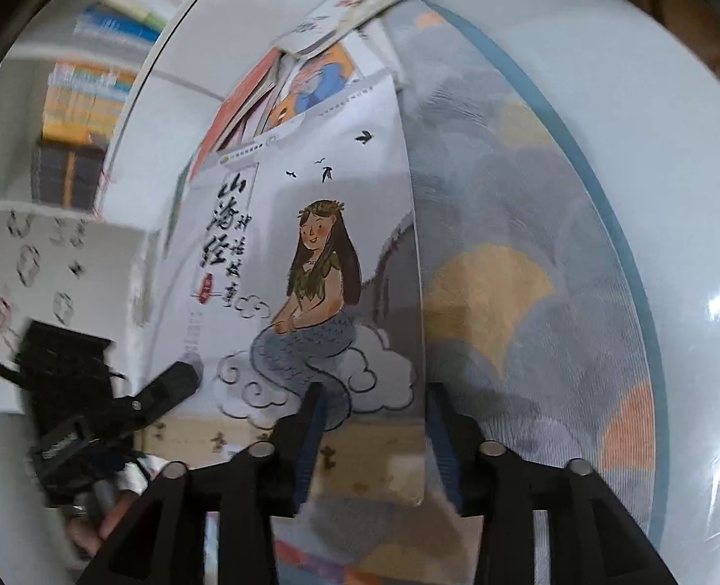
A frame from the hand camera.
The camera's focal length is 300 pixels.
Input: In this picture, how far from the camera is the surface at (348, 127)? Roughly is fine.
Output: Around 15 centimeters.
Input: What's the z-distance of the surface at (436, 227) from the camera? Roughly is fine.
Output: The camera is 12 centimeters from the surface at (436, 227).
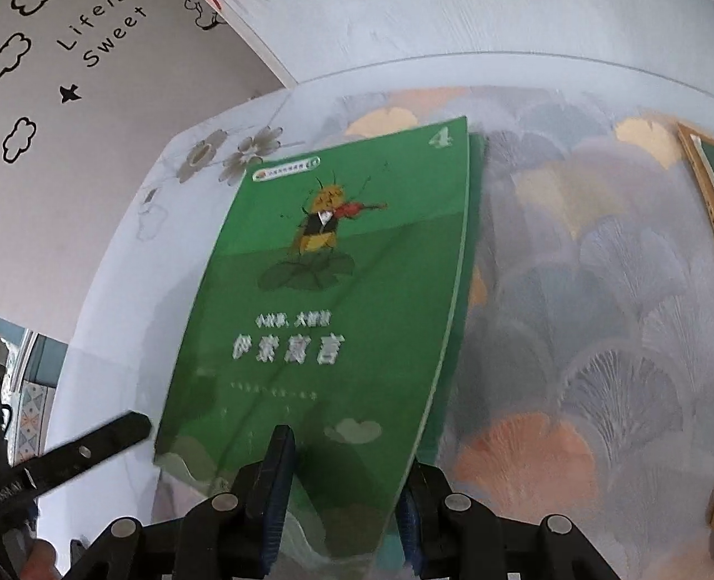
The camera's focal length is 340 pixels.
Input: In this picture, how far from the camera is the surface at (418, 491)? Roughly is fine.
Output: Around 8 centimeters.
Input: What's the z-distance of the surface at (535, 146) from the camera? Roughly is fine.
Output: The camera is 17 centimeters from the surface at (535, 146).
